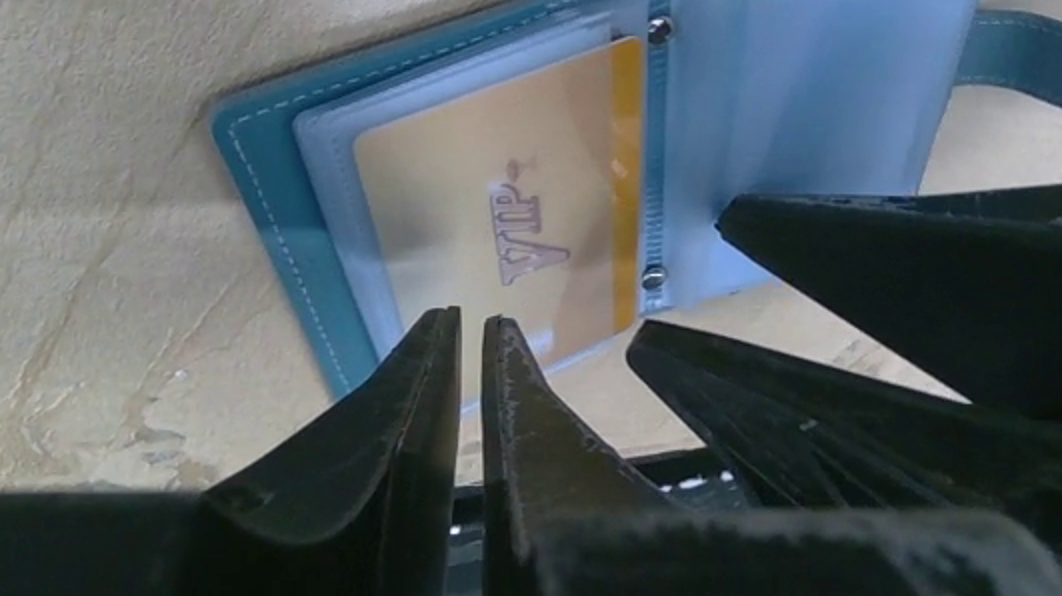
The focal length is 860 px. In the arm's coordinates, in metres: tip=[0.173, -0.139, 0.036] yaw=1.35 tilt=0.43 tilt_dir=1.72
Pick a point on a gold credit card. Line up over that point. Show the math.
Gold credit card: at (501, 175)
Spot straight below the gripper: (423, 235)
Error right in the image ≈ 0.016 m
Error up in the image ≈ 0.011 m
Image right, in the arm's axes = (cos(yaw), sin(yaw)) = (cos(1.35), sin(1.35)) = (0.219, 0.976)
Image up, in the arm's axes = (-sin(yaw), cos(yaw)) = (-0.976, 0.219)
Move = error right · image right + error up · image up = 0.016 · (0.219, 0.976) + 0.011 · (-0.976, 0.219) = (-0.007, 0.018) m
Target = tip + move = (0.173, -0.139) + (-0.007, 0.018) = (0.166, -0.121) m
Length of the move = √((-0.007)² + 0.018²) = 0.019 m
Lined up already (within 0.02 m)? 0.019 < 0.02, so yes
